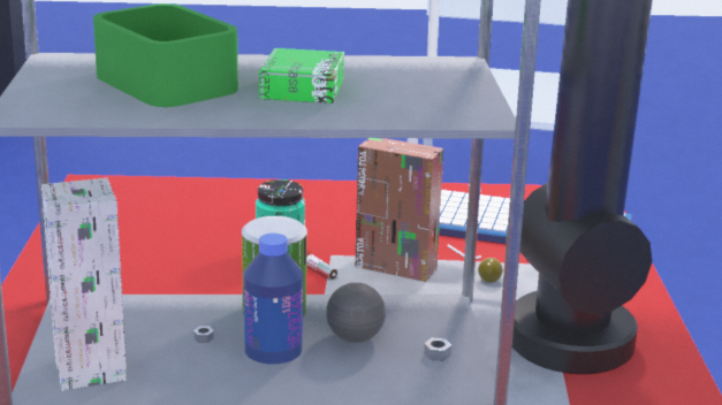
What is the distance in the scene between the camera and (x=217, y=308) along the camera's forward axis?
139.4 centimetres

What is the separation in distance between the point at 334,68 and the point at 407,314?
0.357 metres

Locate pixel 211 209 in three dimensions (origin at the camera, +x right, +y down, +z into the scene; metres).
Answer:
(-0.212, 0.011, 1.678)

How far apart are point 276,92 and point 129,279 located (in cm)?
42.7

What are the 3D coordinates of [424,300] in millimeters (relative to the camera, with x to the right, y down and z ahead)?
(76, 118, 1426)

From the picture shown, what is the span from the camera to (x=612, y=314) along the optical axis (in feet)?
4.431

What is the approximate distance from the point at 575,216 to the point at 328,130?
1.032 feet

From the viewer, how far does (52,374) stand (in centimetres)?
125.2

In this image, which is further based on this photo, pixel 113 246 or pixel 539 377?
pixel 539 377

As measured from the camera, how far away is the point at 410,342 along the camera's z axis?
1335mm

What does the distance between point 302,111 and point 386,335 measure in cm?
32.8

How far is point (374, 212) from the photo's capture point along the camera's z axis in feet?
4.860

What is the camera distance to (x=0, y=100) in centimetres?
114.4

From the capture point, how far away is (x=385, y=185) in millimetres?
1462

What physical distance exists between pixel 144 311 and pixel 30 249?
0.825 ft

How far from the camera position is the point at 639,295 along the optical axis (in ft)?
4.834

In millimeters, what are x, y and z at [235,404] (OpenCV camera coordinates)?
(-128, 206, 1210)

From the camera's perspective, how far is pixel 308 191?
174.9 centimetres

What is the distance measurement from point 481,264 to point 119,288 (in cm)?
48.6
